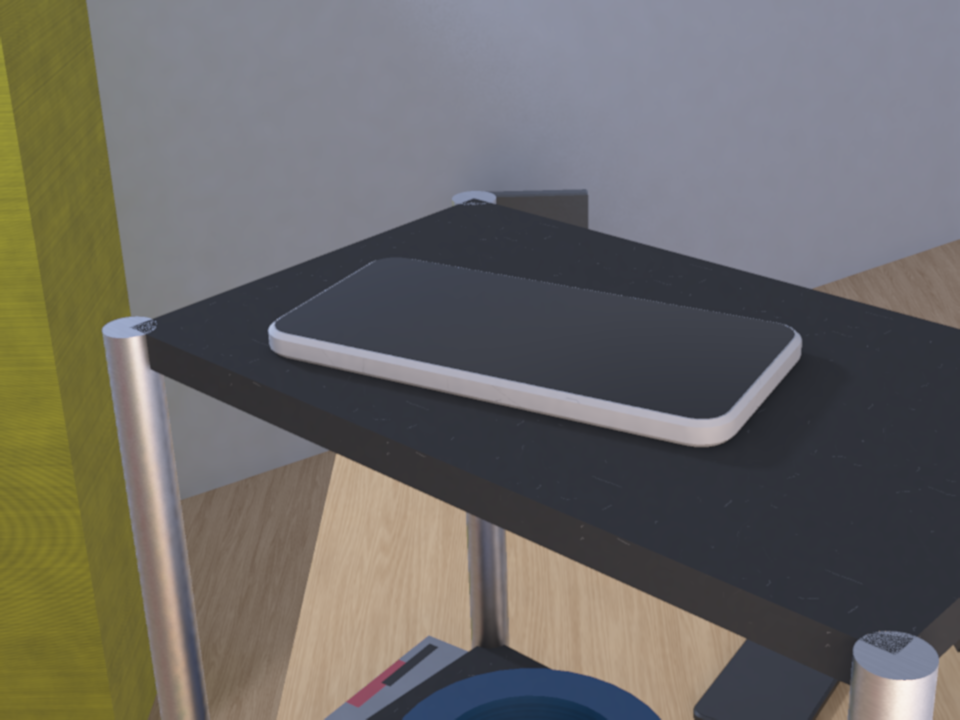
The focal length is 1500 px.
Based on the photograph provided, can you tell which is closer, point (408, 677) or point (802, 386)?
point (802, 386)

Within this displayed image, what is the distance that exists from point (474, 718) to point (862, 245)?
12.085 feet

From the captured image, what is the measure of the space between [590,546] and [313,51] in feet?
8.81

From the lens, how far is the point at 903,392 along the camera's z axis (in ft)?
1.41

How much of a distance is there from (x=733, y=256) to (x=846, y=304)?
339.1 centimetres

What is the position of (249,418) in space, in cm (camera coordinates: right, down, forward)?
(-48.3, 12.3, 315.1)

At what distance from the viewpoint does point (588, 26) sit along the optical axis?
10.891 ft

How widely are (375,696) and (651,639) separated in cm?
20.7

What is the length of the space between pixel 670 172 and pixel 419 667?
8.956 ft

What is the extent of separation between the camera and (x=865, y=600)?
33.6 centimetres

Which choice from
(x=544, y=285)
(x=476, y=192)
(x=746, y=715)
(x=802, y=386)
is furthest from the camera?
(x=746, y=715)

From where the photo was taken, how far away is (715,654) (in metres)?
1.04

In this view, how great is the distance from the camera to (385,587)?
3.710ft

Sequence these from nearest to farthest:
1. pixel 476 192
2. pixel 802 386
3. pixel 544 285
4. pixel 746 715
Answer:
pixel 802 386 → pixel 544 285 → pixel 476 192 → pixel 746 715

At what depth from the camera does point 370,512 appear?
4.042 ft

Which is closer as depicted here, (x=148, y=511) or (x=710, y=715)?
(x=148, y=511)

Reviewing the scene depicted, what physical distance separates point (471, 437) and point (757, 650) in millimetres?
670

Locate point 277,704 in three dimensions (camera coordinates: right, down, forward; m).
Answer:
(-0.336, 0.571, 2.492)

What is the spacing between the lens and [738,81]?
3.64 metres

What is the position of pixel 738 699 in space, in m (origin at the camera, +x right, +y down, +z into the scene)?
(0.169, 0.222, 0.982)

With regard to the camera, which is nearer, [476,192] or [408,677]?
[476,192]

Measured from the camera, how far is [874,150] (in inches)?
157.66

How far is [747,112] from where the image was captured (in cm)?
368.8
